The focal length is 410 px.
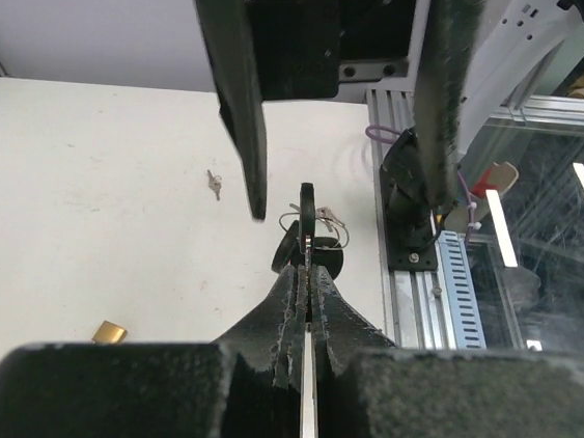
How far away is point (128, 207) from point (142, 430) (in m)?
0.62

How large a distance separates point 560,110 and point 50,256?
937 mm

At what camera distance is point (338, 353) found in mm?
71

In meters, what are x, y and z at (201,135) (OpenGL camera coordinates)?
(-0.153, 0.142, -0.703)

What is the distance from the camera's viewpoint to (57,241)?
0.57m

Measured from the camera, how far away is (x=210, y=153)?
68.0 centimetres

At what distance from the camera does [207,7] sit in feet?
0.46

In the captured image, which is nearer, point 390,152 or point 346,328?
point 346,328

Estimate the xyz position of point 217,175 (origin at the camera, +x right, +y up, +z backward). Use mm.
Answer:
(-117, 68, -649)

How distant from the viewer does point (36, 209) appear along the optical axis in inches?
23.60

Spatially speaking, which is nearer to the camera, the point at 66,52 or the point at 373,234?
the point at 373,234

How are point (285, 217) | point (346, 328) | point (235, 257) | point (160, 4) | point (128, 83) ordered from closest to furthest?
point (346, 328)
point (235, 257)
point (285, 217)
point (160, 4)
point (128, 83)

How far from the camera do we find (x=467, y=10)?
0.455 feet

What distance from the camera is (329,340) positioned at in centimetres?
7.9

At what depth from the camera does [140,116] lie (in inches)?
28.58

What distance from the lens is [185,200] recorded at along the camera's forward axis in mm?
618

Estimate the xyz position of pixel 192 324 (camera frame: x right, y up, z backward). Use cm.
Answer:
(-12.2, -13.0, -50.3)

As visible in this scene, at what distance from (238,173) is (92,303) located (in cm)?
27.9

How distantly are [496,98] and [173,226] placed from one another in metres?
0.45

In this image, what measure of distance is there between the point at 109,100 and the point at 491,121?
71.5 cm

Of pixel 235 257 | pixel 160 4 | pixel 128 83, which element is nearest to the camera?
pixel 235 257

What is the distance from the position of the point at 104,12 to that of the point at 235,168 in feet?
1.20
